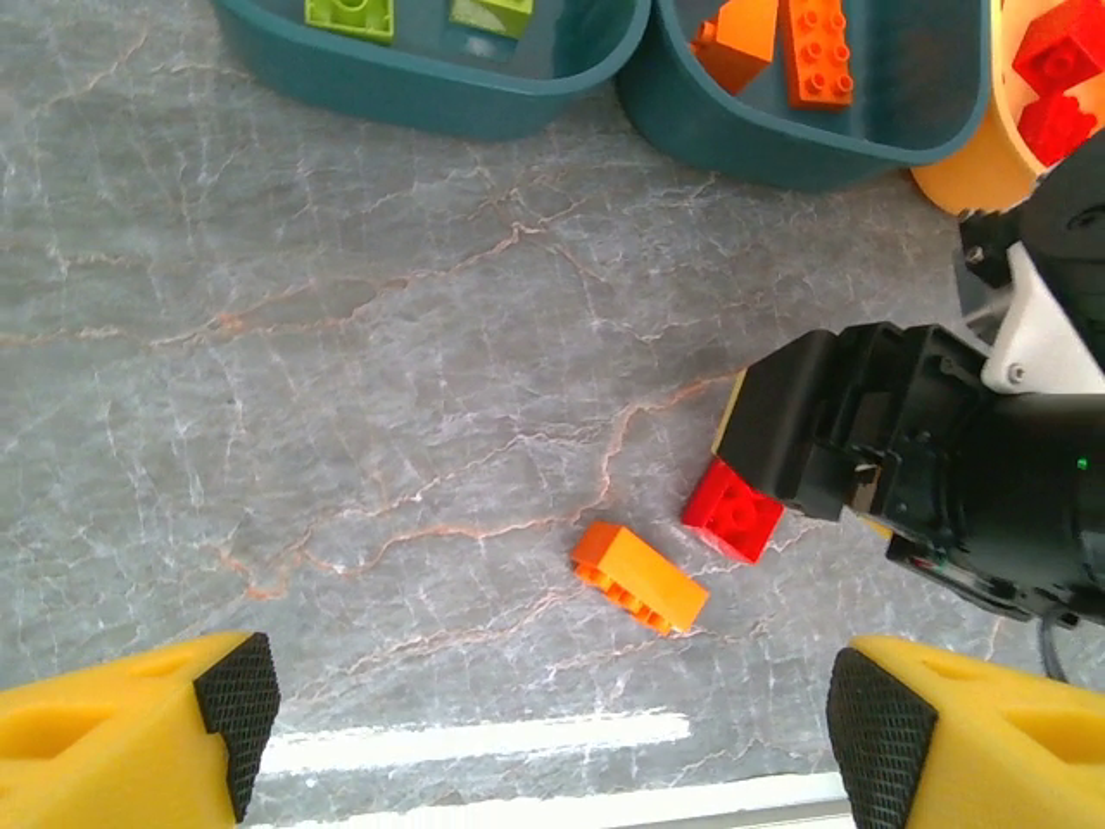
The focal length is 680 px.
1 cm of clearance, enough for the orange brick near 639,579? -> no
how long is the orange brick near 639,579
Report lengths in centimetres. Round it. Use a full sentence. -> The physical length of the orange brick near 639,579 comes to roughly 6 cm.
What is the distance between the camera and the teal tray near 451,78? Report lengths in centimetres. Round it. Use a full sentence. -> Seen from the camera, the teal tray near 451,78 lies at a depth of 22 cm.
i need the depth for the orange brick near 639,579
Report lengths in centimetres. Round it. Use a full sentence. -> The depth at the orange brick near 639,579 is 27 cm.
